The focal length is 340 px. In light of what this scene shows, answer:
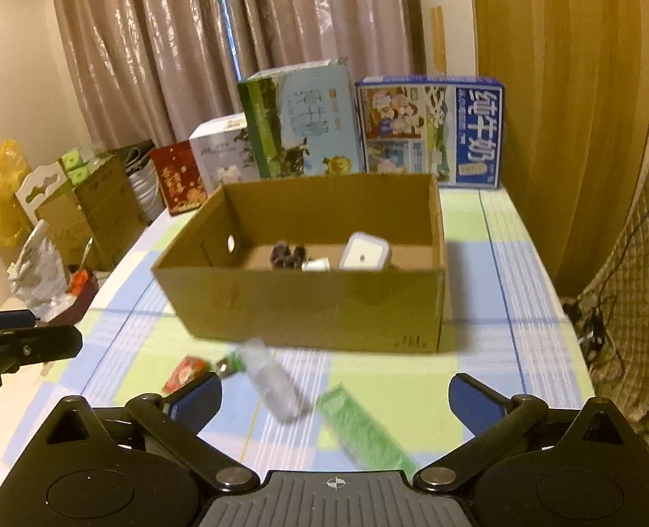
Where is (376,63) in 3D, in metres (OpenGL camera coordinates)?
(0.220, 0.897, -1.360)

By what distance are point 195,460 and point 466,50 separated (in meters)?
0.87

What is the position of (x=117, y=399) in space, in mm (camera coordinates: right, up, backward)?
(-289, -182, -395)

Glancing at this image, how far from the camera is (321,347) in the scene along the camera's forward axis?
0.42 m

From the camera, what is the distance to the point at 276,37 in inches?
50.92

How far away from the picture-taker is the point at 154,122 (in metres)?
1.54

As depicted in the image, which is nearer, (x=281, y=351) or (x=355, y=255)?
(x=281, y=351)

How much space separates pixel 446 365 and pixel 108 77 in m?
2.09

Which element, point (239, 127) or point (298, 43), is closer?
point (239, 127)

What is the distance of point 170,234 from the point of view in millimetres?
725

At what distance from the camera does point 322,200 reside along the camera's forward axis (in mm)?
531

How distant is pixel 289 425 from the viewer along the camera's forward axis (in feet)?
1.14

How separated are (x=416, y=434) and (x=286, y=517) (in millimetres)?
316

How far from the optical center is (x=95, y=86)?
150.2cm

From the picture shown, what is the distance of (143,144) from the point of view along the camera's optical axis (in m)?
1.55

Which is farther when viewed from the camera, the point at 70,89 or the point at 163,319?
the point at 70,89

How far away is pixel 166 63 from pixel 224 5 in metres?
0.40

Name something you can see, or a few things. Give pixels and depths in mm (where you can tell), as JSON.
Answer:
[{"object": "red candy wrapper", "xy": [185, 371]}, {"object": "white square gadget", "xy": [364, 251], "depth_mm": 487}, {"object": "blurred clear pack", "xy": [274, 382]}, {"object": "open cardboard box", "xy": [309, 306], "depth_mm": 368}, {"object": "green flat pack", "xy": [364, 431], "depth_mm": 272}]
